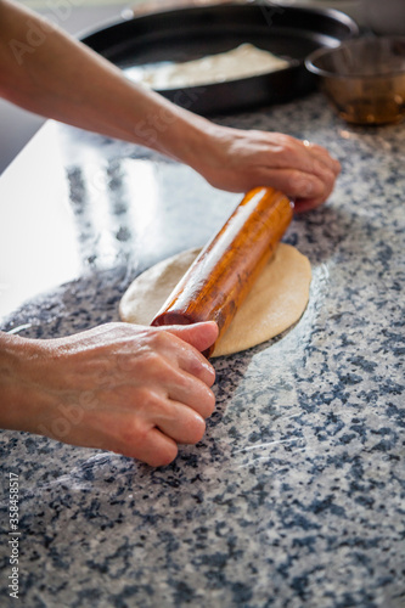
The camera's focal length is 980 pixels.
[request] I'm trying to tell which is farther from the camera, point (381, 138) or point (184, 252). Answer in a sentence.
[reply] Point (381, 138) is further.
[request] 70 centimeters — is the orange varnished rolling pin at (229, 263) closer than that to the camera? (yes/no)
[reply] no
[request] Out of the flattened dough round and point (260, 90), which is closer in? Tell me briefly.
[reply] Looks like the flattened dough round.
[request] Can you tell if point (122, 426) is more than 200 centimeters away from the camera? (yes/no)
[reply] no
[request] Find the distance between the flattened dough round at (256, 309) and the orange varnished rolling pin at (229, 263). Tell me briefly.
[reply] Around 6.2 centimeters.
